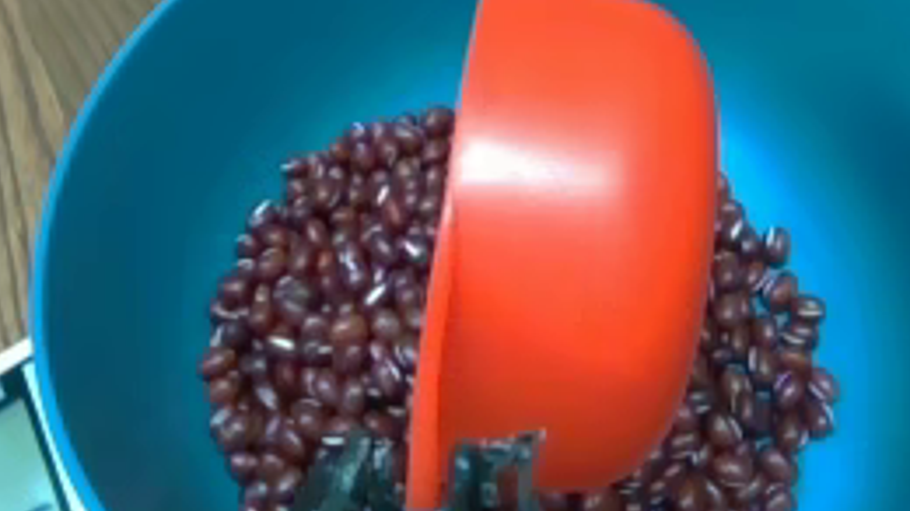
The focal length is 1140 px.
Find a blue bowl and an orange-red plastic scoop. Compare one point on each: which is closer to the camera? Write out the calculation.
Blue bowl: pixel (887, 131), depth ~ 21.9 cm
Orange-red plastic scoop: pixel (582, 173), depth ~ 11.6 cm
Depths: 11.6 < 21.9
Answer: orange-red plastic scoop
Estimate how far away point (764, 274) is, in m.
0.233
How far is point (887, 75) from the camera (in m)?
0.216
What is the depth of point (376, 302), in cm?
21.9
